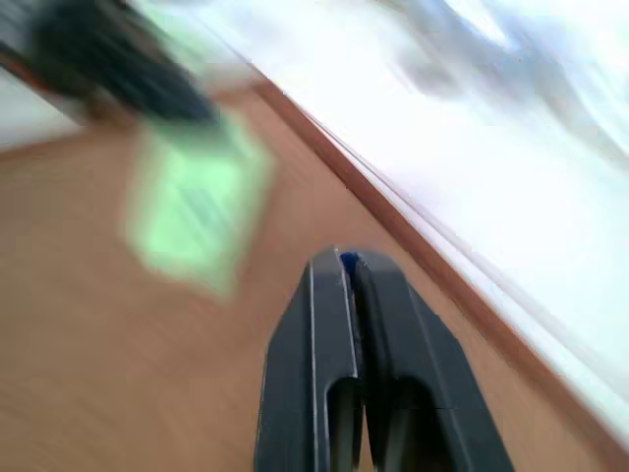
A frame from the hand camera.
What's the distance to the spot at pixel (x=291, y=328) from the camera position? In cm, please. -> 6.6cm, roughly.
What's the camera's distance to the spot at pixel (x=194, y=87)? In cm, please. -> The depth is 18.1cm.
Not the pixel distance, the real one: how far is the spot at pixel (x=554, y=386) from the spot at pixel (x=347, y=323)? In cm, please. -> ~21.7cm
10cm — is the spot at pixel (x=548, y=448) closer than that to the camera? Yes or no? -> No.
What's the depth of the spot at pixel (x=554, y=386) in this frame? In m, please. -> Maybe 0.219m.
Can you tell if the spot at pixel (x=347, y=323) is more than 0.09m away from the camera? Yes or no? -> No.
